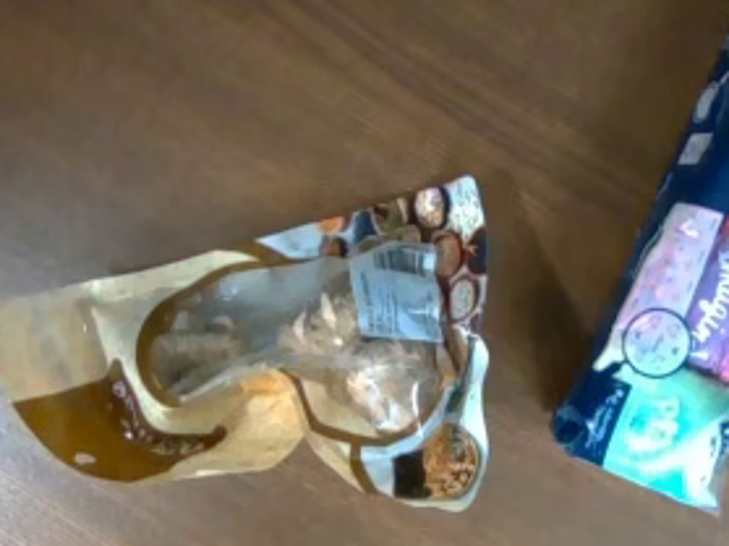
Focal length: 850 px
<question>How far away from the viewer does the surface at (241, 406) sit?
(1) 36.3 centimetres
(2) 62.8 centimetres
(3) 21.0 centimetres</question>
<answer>1</answer>
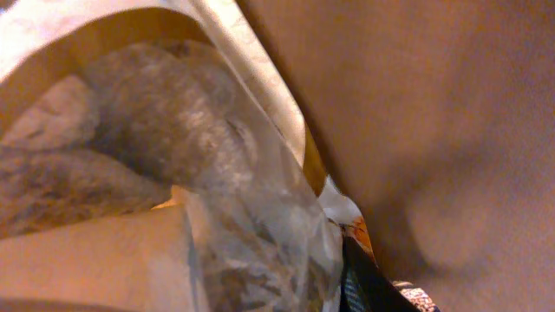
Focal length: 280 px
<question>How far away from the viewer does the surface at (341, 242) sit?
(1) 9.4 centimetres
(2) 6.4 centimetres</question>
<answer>1</answer>
